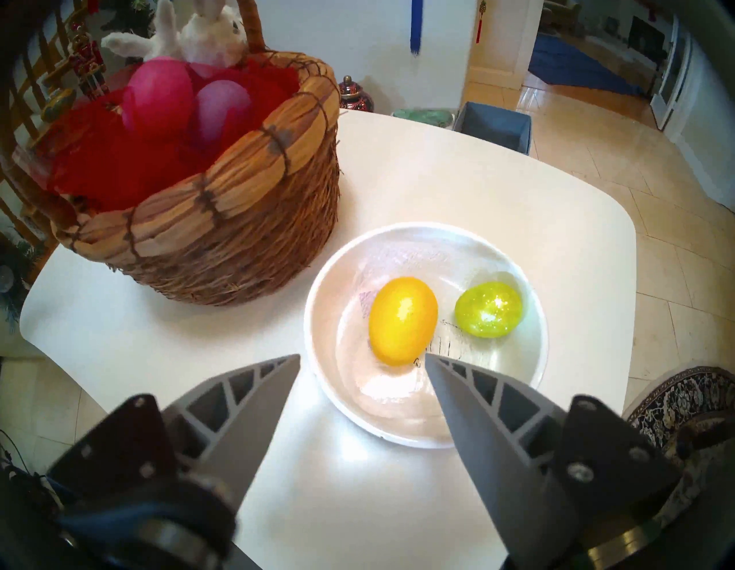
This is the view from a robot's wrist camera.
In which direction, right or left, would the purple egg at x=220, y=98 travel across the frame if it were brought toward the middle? right
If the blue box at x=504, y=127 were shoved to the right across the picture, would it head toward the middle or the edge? the edge
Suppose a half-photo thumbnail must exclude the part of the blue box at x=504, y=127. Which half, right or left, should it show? left
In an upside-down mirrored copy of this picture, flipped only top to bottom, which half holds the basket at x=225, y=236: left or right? left
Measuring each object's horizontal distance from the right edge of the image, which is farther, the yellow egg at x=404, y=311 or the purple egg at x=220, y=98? the purple egg
